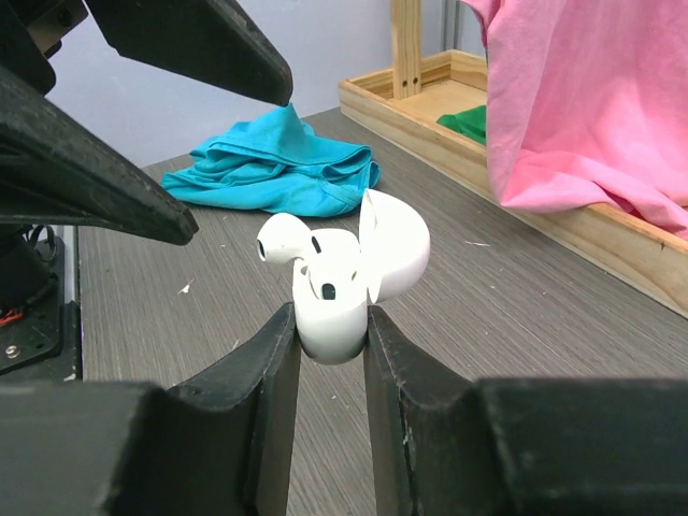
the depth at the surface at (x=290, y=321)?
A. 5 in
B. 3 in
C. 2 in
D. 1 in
A. 5 in
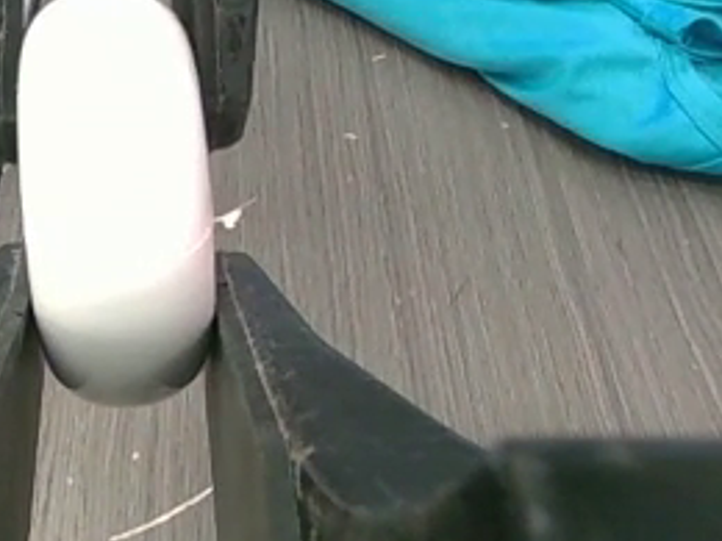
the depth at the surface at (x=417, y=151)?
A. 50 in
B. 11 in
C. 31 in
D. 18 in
D. 18 in
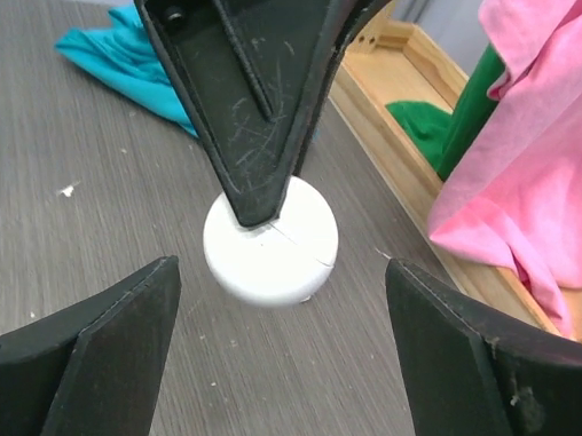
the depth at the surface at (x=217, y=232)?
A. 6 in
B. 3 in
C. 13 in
A. 6 in
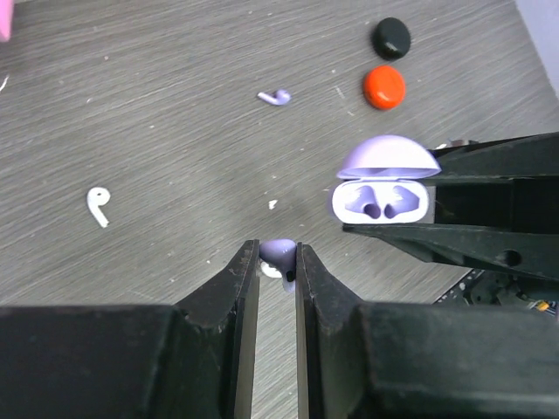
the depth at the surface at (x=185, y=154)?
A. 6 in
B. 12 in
B. 12 in
